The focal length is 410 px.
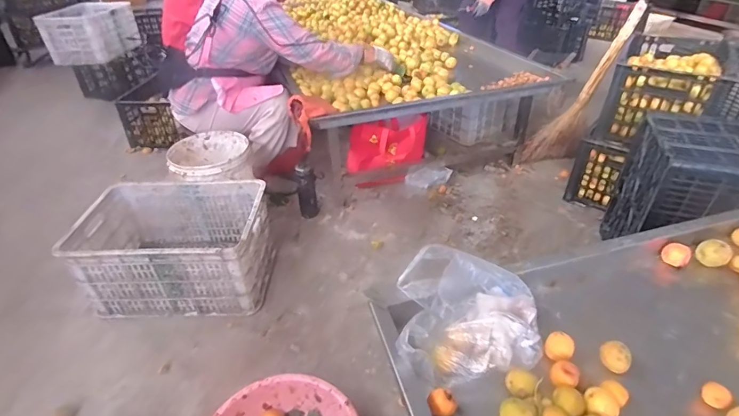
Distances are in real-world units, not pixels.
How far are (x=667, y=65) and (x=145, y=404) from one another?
1.951 metres

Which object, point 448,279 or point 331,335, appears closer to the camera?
point 448,279

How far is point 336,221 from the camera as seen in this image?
5.320ft

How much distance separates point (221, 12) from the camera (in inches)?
60.33

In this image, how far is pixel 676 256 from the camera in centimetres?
80.6

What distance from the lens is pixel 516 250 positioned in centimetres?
144.8

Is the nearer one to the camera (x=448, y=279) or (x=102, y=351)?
(x=448, y=279)

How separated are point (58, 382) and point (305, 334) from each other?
2.107ft

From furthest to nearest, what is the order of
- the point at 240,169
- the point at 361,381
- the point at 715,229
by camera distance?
1. the point at 240,169
2. the point at 361,381
3. the point at 715,229

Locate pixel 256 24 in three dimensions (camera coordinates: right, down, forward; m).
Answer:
(-0.424, -0.691, 1.552)

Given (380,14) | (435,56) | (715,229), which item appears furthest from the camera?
(380,14)

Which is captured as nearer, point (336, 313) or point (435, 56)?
point (336, 313)

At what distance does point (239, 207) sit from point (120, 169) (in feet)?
3.428

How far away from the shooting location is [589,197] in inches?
63.77

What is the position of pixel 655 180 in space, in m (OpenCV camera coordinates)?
(0.764, -0.073, 1.104)

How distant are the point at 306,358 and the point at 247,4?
1.268 m

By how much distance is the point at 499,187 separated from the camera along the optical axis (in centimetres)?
180.6

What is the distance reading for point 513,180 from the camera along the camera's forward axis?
1.850 m

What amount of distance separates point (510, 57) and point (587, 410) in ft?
5.996

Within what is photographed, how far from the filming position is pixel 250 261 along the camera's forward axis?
1.178 m

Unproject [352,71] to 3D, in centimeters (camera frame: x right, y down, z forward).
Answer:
(-6.9, -54.1, 163.8)

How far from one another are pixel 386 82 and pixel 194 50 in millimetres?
735

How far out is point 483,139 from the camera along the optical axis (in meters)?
2.141
